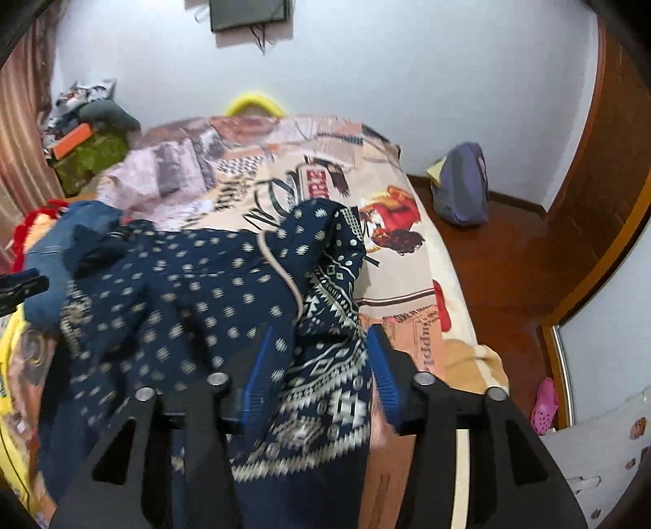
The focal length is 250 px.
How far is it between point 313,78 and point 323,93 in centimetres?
10.4

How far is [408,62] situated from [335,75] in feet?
1.260

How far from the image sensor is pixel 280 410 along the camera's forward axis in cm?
21.8

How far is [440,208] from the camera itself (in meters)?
1.187

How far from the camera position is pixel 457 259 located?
1.035 metres

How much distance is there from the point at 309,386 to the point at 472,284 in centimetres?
98.7

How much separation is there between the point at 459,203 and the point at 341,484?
130.1cm

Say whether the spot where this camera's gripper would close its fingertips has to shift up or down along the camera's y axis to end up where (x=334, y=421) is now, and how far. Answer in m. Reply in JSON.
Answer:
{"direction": "down", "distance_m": 0.106}

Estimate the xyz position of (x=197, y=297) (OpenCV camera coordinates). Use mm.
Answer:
(-127, 30, 245)

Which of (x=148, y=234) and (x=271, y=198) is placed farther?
(x=271, y=198)

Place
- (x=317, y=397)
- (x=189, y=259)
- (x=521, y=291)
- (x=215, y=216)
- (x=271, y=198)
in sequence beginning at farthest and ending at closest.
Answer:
(x=521, y=291) > (x=271, y=198) > (x=215, y=216) > (x=189, y=259) > (x=317, y=397)

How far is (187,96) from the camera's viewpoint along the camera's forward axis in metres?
1.076

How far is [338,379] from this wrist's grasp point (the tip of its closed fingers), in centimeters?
12.9

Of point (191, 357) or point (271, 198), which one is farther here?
point (271, 198)

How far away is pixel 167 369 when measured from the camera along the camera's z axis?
19.0 cm

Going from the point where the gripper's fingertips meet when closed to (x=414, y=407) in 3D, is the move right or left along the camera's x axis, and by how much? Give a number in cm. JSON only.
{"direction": "right", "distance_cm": 2.9}

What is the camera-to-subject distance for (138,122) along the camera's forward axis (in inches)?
45.75

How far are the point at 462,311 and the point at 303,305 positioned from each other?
273 mm

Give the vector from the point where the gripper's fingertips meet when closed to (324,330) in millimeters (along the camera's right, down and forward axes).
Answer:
(6, 25, 117)

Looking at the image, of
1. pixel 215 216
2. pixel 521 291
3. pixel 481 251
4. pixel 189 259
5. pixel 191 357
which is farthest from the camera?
pixel 481 251

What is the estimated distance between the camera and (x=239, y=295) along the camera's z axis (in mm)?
253

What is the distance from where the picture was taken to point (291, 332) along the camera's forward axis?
236 mm

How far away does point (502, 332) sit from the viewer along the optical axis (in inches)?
31.07

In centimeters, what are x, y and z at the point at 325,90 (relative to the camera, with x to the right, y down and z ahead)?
(4.4, -92.8, 106.7)

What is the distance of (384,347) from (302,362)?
17.7 centimetres

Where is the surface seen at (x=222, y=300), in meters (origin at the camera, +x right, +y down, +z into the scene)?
(-0.099, 0.033, 0.249)
